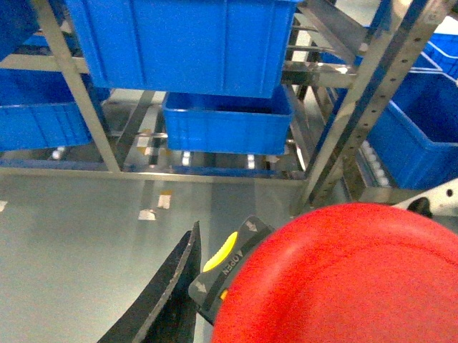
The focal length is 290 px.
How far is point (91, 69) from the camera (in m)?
0.480
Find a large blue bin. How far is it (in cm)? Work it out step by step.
Location: (201, 46)
Opposite edges: (82, 48), (285, 48)
Size in pixels = 285 - 82 = 203 px
True size ≈ 32.2 cm
Depth = focal length * true size / size in pixels = 290 * 32.2 / 203 = 46.0 cm
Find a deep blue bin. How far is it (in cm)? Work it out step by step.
Location: (202, 123)
Opposite edges: (166, 127), (290, 119)
Size in pixels = sqrt((290 - 166)^2 + (127 - 119)^2) = 124 px
True size ≈ 40.4 cm
Depth = focal length * true size / size in pixels = 290 * 40.4 / 124 = 94.5 cm
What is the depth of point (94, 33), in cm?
43.0
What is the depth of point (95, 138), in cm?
81.5
